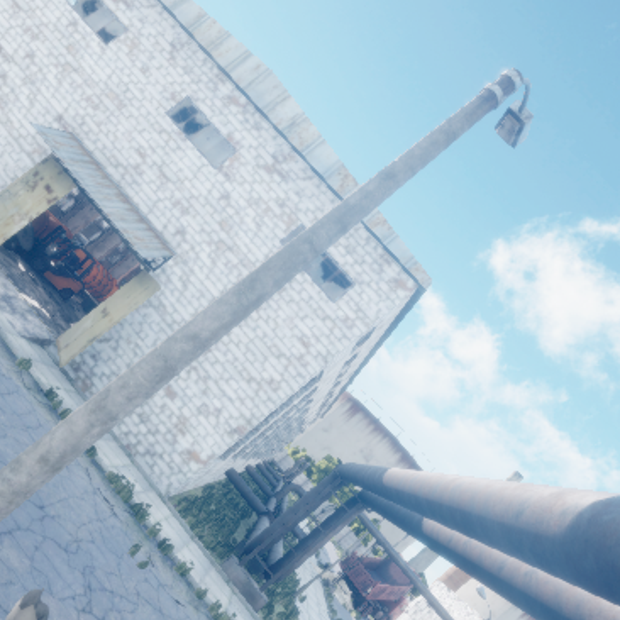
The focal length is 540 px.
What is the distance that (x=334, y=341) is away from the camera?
18.3 m

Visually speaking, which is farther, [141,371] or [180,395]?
[180,395]

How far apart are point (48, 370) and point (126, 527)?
6.41 m

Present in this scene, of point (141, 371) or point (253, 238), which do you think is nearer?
point (141, 371)

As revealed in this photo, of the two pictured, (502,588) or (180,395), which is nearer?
(502,588)

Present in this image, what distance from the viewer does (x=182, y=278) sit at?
18689 millimetres

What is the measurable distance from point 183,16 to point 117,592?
1975 centimetres

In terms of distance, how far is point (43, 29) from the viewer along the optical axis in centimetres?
2108

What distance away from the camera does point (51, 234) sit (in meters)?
25.1

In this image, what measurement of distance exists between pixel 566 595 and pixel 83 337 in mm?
15393

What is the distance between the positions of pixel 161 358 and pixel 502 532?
3752 millimetres

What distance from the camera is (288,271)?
20.4 ft

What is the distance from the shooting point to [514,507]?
3.75m

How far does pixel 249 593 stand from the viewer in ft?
51.2

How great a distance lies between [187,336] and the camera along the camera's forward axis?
5.88m

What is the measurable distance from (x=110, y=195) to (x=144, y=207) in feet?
4.00

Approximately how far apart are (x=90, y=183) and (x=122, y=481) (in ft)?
32.5

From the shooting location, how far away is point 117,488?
42.7ft

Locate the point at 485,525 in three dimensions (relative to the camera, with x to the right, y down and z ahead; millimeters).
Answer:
(1371, 1713, 4181)

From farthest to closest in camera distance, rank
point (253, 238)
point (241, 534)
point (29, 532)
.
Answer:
point (241, 534)
point (253, 238)
point (29, 532)

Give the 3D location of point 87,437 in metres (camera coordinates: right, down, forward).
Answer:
(-2.42, 1.39, 5.60)

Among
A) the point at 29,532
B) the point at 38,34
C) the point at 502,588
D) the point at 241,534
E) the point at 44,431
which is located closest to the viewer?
the point at 502,588

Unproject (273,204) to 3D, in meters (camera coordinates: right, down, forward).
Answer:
(-1.35, -3.59, 19.53)
